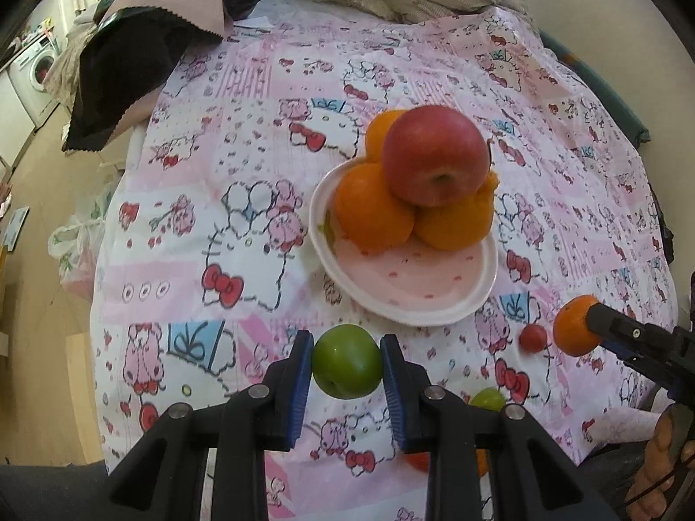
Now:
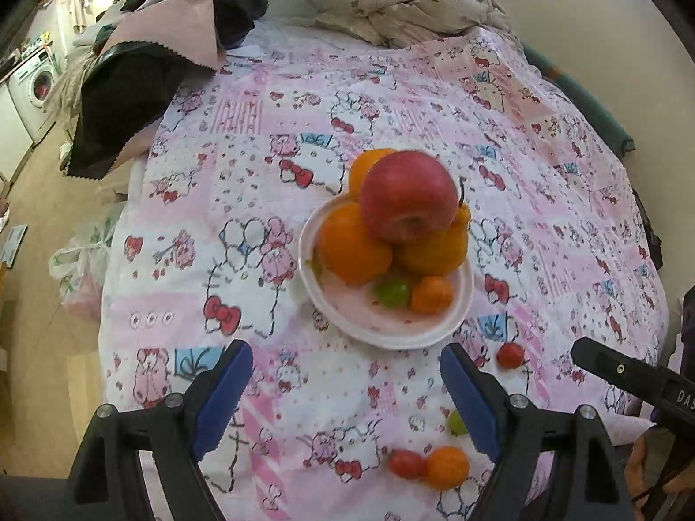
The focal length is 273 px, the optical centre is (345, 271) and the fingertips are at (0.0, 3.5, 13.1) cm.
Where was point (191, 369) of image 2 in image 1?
[186, 347]
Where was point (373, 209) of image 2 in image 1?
[397, 165]
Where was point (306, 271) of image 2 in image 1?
[317, 236]
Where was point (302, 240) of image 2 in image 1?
[314, 203]
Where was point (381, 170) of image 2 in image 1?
[406, 123]
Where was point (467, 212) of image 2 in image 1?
[494, 178]
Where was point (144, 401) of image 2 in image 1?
[134, 383]
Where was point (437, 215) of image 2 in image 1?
[467, 175]
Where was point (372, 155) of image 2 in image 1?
[392, 115]
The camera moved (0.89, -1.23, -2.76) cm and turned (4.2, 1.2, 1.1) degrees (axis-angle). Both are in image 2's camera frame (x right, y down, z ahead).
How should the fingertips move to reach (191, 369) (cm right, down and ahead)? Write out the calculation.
Same point in image 1: (186, 347)
Lens distortion: too large to triangulate
Depth by eye ≈ 20.5 cm
Right of the camera ≈ -13.8 cm
Down from the camera ≈ 8.9 cm
From the fingertips = (right, down, depth) − fingertips = (-13.8, 8.9, 20.5) − (0.0, 3.5, 13.1) = (-13.8, 5.4, 7.4) cm
Would the fingertips close on that exact spot? no
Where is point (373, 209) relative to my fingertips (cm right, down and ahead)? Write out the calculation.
Same point in image 1: (397, 165)
Lens distortion: too large to triangulate
Depth by eye ≈ 20.5 cm
Right of the camera = (x − centre x) × depth / focal length = (373 − 345) × 20.5 / 273 = 2.1 cm
Down from the camera = (y − centre y) × depth / focal length = (209 − 271) × 20.5 / 273 = -4.7 cm
From the fingertips = (right, down, depth) − fingertips = (2.1, -4.7, 20.5) − (0.0, 3.5, 13.1) = (2.1, -8.2, 7.4) cm
Would the fingertips close on that exact spot? no
